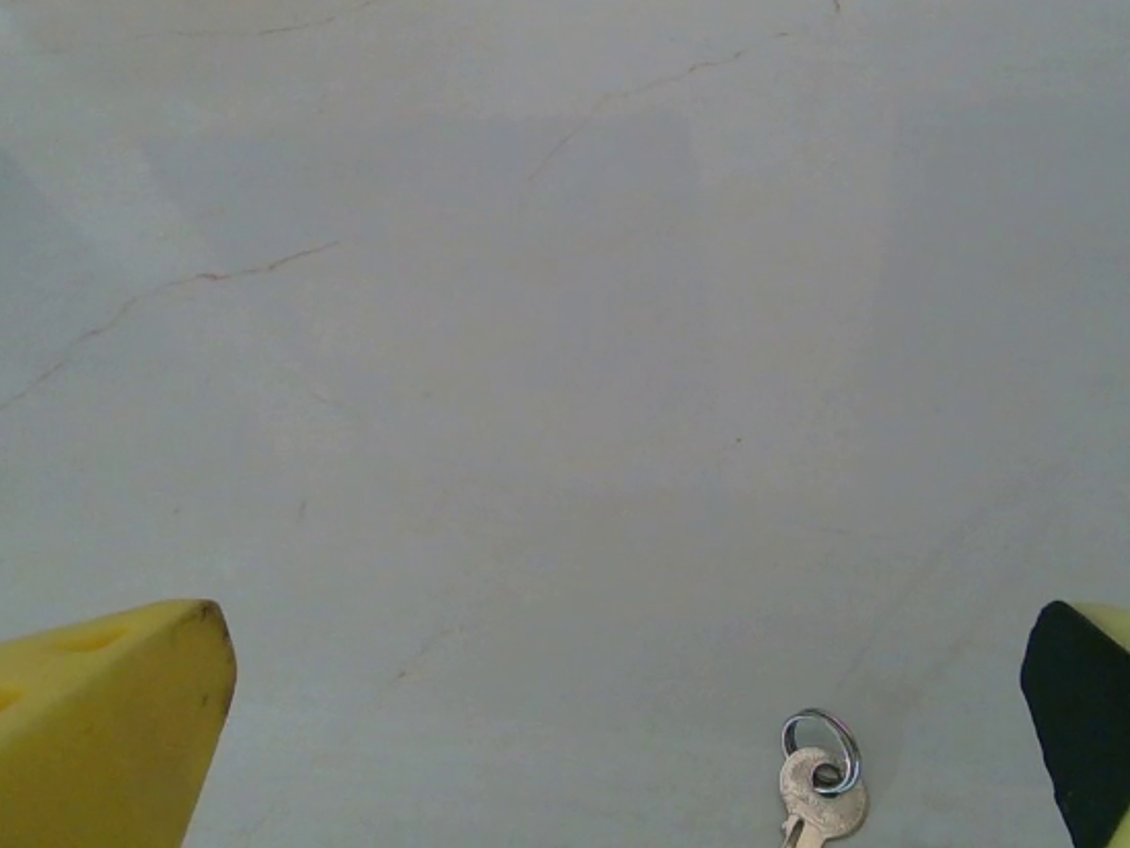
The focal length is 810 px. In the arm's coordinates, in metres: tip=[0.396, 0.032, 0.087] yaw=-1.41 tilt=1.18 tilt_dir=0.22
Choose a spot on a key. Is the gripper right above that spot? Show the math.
Key: pixel (818, 820)
Going straight down, the gripper lands at: (687, 795)
Gap right in the image ≈ 0.024 m
Gap up in the image ≈ -0.005 m
Image right, in the arm's axes = (cos(yaw), sin(yaw)) = (cos(-1.41), sin(-1.41)) = (0.160, -0.987)
Image up, in the arm's axes = (-sin(yaw), cos(yaw)) = (0.987, 0.160)
Move = gap right × image right + gap up × image up = 0.024 × (0.160, -0.987) + (-0.005) × (0.987, 0.160) = (-0.001, -0.024) m
New position = tip + move = (0.396, 0.032) + (-0.001, -0.024) = (0.395, 0.008) m
Distance to move = √((-0.001)² + (-0.024)²) = 0.024 m
Lined up (within 0.02 m)? 0.024 ≥ 0.02, so no
